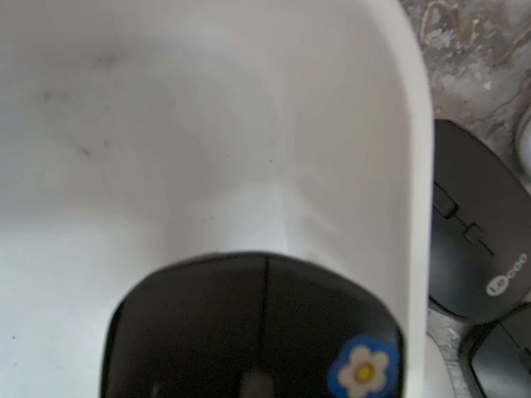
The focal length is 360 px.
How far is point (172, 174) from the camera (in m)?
0.13
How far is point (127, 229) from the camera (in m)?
0.13
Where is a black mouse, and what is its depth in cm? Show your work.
Position in the image: (490, 233)
Edge pixels: (486, 321), (493, 152)
Span in the image = √((493 - 486)² + (321 - 152)²) = 169 px
Physical span ≈ 6.6 cm
Distance = focal length · physical span / span in the image = 360 · 6.6 / 169 = 14.1 cm
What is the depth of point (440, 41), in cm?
14.0
